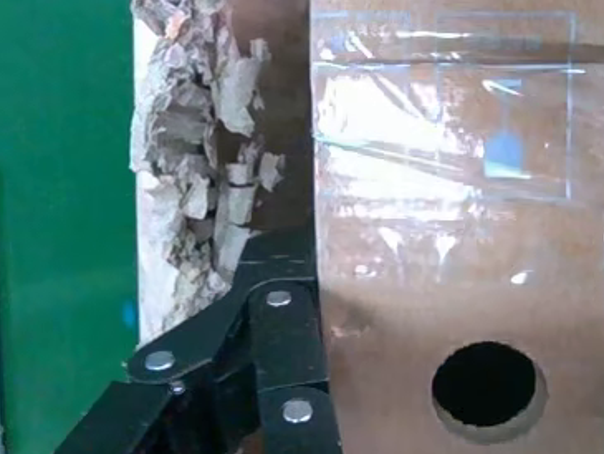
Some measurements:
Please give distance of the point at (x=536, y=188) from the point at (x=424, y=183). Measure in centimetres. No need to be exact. 2 cm
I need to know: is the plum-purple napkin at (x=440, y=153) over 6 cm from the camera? I don't see the plum-purple napkin anywhere in the frame.
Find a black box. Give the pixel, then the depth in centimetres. This photo doesn't show any black box.
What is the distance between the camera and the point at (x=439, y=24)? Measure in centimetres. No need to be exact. 11 cm
